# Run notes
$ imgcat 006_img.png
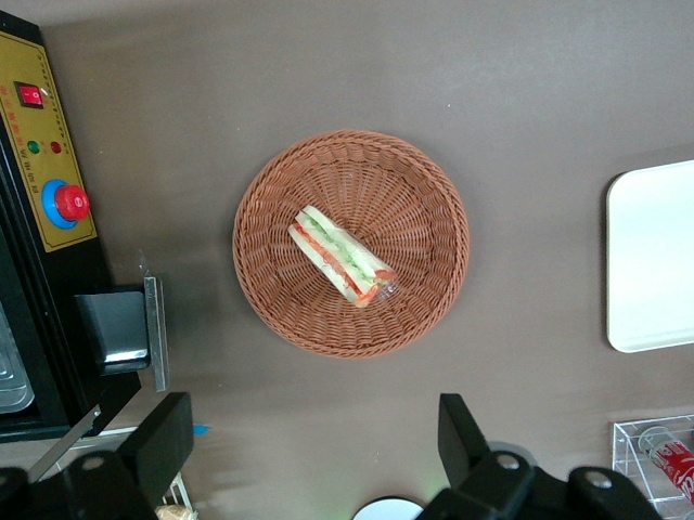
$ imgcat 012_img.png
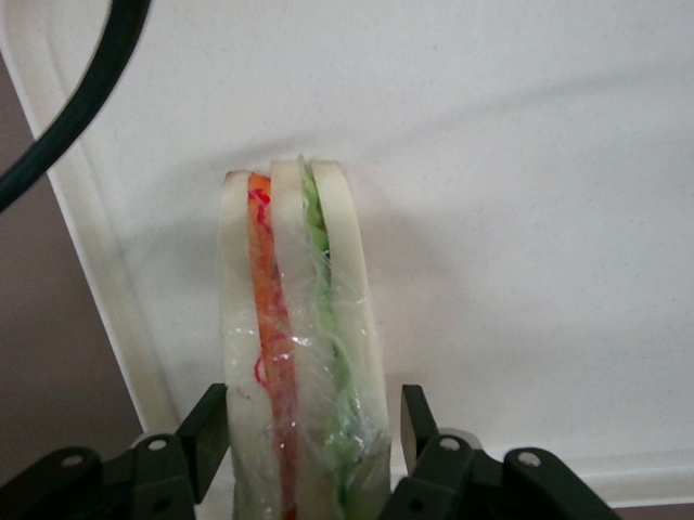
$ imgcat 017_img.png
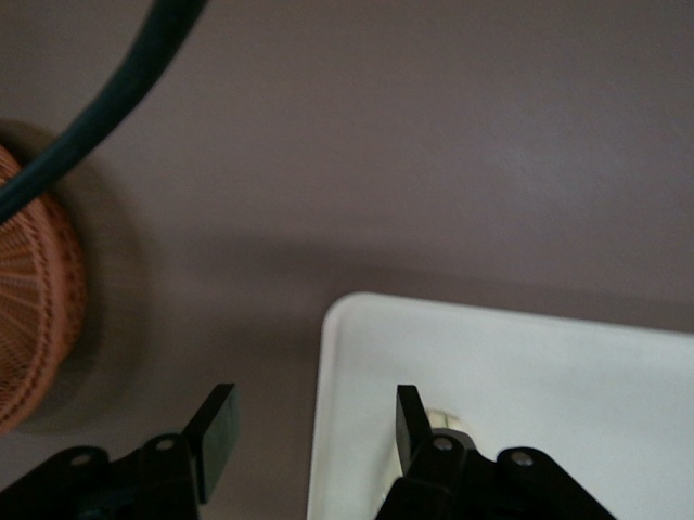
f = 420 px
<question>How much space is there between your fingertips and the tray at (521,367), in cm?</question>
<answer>21.2 centimeters.</answer>
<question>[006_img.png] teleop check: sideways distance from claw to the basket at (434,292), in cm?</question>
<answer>Right: 12.5 centimeters.</answer>
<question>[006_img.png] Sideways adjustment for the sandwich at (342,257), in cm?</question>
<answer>Right: 0.5 centimeters.</answer>
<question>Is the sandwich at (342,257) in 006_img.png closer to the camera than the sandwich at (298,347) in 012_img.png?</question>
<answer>Nope.</answer>
